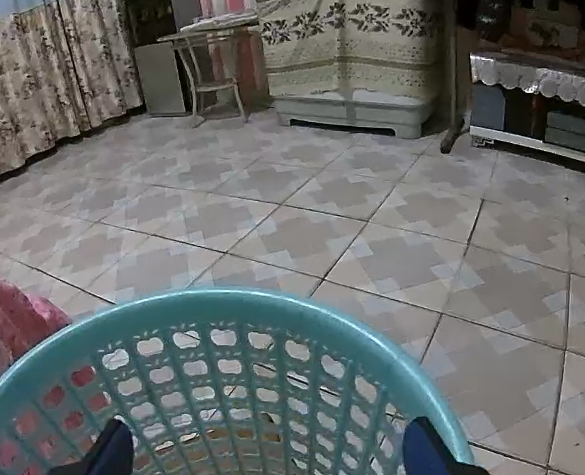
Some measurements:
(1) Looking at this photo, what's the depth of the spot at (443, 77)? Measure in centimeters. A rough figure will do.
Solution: 185 cm
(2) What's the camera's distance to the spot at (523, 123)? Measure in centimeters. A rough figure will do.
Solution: 161 cm
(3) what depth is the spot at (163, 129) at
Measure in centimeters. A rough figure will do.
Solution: 241 cm
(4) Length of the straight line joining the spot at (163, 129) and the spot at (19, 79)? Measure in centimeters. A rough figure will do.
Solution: 96 cm
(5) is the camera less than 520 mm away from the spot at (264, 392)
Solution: yes
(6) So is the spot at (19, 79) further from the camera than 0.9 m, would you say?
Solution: yes
